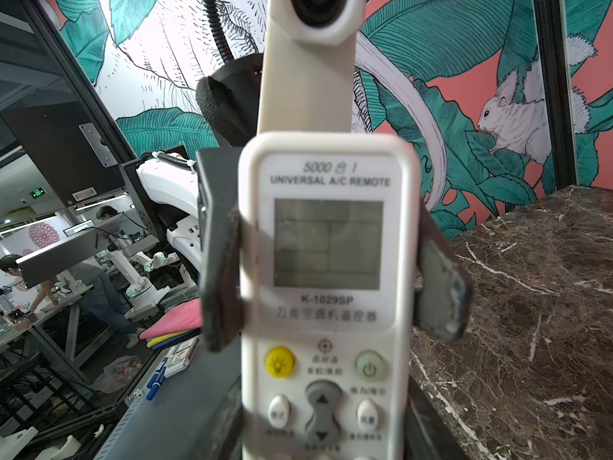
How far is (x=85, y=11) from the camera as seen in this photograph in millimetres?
608

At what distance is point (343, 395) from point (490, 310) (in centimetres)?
47.0

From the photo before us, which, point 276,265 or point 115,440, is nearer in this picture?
point 276,265

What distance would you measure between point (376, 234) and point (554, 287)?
515 mm

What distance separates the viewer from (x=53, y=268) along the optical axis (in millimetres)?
765

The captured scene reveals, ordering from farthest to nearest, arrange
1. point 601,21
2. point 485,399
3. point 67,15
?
1. point 67,15
2. point 601,21
3. point 485,399

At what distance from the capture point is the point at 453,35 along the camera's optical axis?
58.5cm

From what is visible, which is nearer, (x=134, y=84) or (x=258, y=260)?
(x=258, y=260)

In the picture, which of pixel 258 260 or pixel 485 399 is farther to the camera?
pixel 485 399

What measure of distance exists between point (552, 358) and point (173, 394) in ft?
2.407

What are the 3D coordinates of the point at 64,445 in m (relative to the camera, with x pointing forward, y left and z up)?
(0.642, 0.582, -0.483)

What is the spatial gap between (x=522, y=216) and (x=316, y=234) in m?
0.738

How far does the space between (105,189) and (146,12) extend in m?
0.447

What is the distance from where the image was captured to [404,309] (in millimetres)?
69

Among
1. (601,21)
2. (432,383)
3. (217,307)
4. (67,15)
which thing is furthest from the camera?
(67,15)

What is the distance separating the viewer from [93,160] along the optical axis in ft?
2.492

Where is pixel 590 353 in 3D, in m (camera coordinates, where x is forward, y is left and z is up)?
(0.300, -0.354, -0.143)

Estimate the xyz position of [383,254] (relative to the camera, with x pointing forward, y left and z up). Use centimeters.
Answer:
(6.8, -2.1, -0.6)

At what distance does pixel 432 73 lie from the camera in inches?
24.00

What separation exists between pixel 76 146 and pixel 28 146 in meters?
0.089

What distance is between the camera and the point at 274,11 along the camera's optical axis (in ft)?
0.331

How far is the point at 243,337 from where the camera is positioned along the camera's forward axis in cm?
7.3

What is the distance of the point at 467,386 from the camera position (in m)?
0.336
